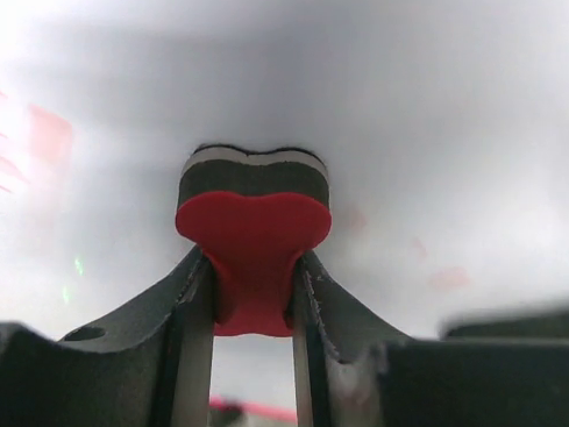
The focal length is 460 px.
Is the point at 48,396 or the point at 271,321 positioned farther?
the point at 271,321

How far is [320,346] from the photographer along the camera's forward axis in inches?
2.70

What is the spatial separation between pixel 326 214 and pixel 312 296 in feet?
0.092

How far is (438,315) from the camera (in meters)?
0.188

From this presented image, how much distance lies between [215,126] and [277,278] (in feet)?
0.153

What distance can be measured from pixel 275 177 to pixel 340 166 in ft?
0.091

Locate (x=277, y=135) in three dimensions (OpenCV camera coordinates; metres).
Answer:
(-0.002, -0.023, 0.132)

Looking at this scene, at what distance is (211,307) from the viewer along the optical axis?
0.413 feet

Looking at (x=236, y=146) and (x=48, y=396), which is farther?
(x=236, y=146)

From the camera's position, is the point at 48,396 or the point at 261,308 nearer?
the point at 48,396

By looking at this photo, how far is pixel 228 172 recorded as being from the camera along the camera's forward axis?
0.121 metres

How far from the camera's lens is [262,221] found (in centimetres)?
11.9

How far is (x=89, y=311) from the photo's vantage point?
0.180m

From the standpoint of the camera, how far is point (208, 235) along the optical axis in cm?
12.0

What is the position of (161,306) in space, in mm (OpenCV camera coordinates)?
(-24, 18, 90)

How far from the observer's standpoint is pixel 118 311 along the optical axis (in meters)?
0.088

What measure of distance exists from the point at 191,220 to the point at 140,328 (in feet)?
0.144

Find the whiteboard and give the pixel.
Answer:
(428,87)
